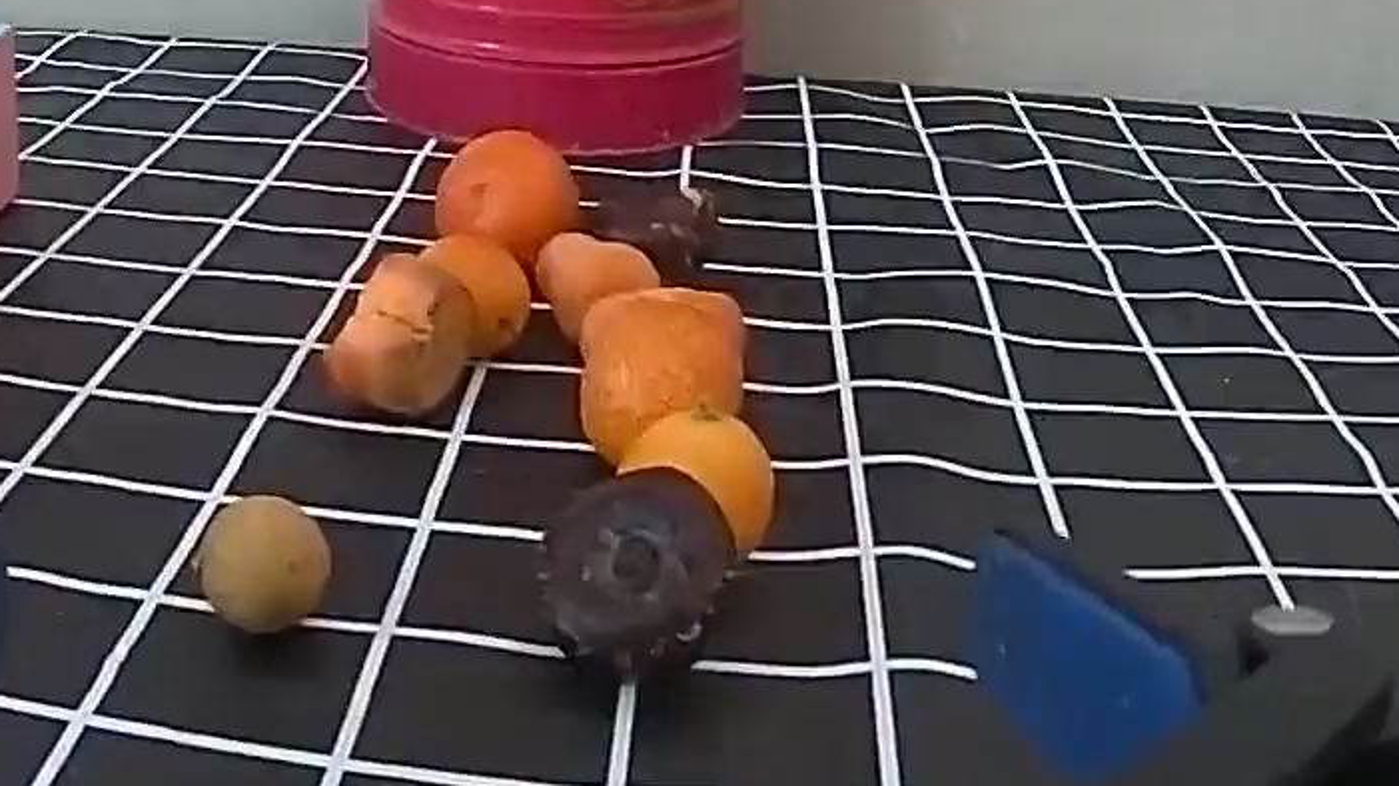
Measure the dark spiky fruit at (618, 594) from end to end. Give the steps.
True span ~ 3.5 cm
Edges: (587, 658), (677, 478)
Apparent span = sqrt((677 - 587)**2 + (658 - 478)**2) = 201 px
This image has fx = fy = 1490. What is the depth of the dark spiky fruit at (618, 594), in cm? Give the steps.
Distance = focal length * true span / apparent span = 1490 * 3.5 / 201 = 25.9 cm
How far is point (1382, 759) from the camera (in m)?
0.072
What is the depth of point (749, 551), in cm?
28.8
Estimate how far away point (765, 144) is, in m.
0.535
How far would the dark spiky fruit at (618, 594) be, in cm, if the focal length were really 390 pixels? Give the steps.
Distance = focal length * true span / apparent span = 390 * 3.5 / 201 = 6.8 cm
